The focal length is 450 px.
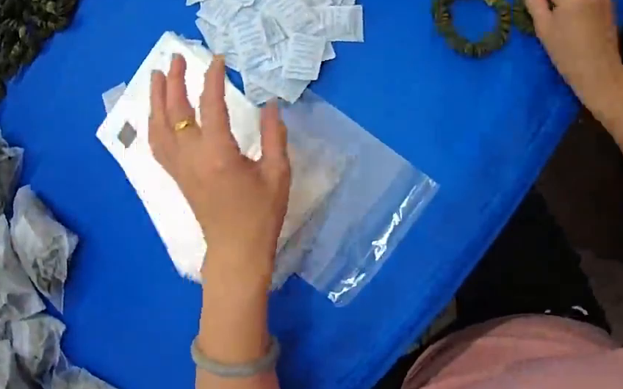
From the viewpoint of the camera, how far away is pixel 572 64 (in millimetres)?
307

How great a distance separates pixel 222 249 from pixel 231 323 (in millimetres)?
56

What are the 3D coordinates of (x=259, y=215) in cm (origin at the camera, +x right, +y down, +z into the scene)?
(-3.5, 1.4, 30.1)

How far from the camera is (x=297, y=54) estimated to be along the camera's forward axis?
38.6cm

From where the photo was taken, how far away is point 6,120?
51.4cm

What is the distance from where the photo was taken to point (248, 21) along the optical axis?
0.400 metres

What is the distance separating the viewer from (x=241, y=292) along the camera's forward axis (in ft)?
1.014

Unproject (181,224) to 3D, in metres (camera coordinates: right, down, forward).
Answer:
(-0.124, 0.031, 0.421)

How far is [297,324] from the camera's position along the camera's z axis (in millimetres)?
413

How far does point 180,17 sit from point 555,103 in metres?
0.385

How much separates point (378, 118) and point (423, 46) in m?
0.076

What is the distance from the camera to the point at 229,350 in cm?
32.1

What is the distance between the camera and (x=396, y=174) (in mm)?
379

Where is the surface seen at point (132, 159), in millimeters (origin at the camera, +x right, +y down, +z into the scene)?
(-188, -32, 447)

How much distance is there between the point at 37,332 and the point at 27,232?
12.8 centimetres

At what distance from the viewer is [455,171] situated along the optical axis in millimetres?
368
